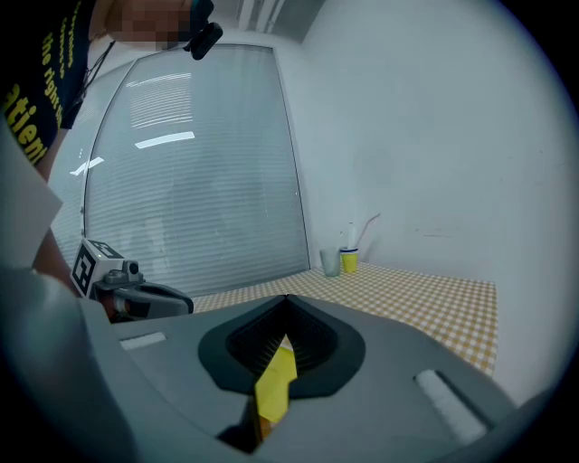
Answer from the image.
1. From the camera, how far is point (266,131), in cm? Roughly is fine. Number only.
57
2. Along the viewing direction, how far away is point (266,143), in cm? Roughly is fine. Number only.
57
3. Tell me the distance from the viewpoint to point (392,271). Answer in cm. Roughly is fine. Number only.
41
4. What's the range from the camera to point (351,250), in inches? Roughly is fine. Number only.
19
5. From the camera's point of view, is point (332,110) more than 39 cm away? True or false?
True
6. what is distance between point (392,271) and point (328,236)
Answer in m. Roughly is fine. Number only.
0.31
